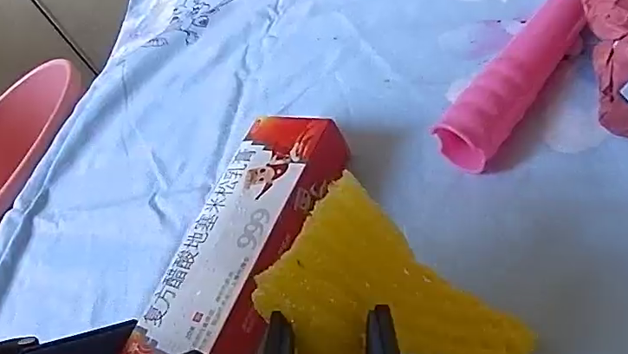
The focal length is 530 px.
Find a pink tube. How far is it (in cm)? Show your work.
Pixel: (482, 119)
Opposite edges: (496, 55), (540, 89)
Span in the image = sqrt((540 - 496)^2 + (89 - 55)^2) = 56 px
Physical span ≈ 2.1 cm
Depth = focal length * physical span / span in the image = 530 * 2.1 / 56 = 19.9 cm
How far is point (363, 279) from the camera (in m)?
0.121
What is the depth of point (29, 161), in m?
0.335
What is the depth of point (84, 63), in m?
0.891
